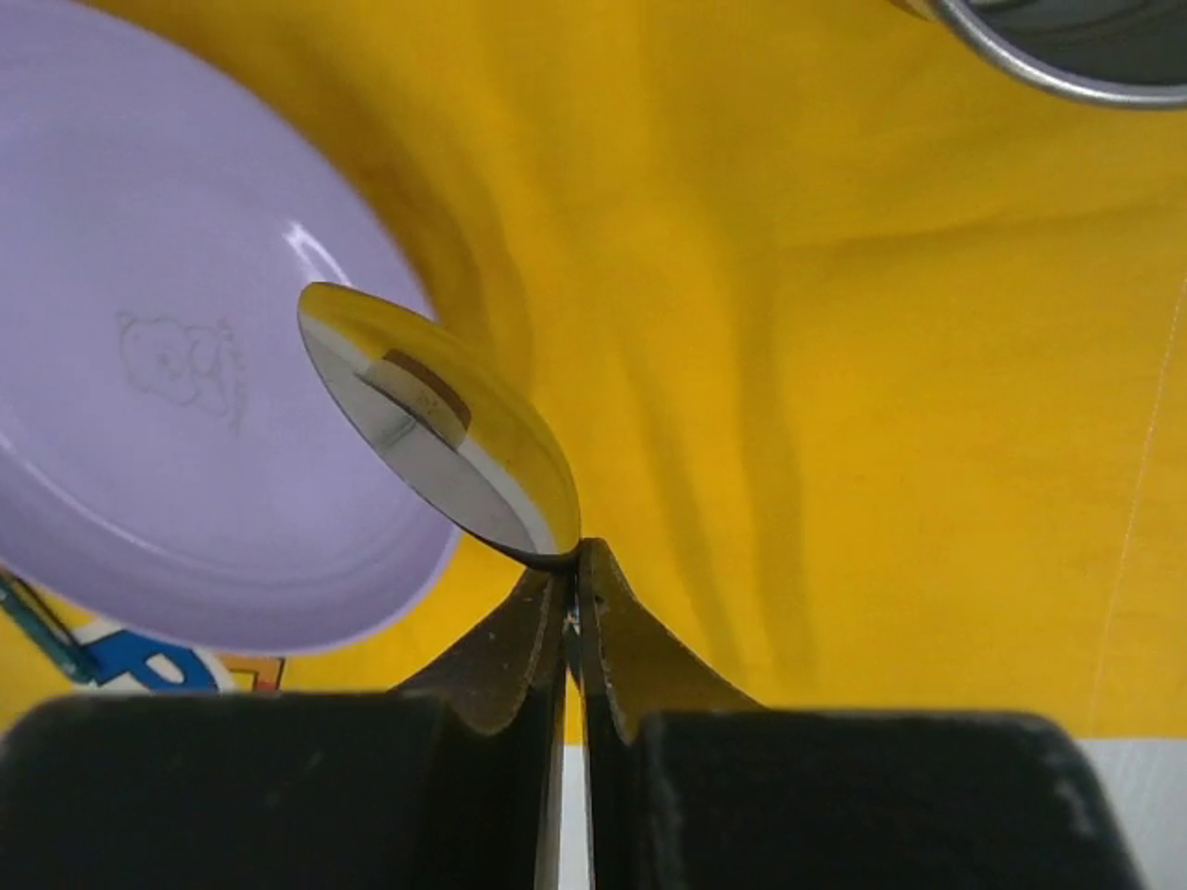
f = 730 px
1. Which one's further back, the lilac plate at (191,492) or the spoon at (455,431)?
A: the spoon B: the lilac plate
B
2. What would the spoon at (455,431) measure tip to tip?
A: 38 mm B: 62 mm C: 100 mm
B
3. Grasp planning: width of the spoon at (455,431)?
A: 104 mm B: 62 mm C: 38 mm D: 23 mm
D
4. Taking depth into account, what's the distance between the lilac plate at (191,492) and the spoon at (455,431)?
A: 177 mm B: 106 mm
A
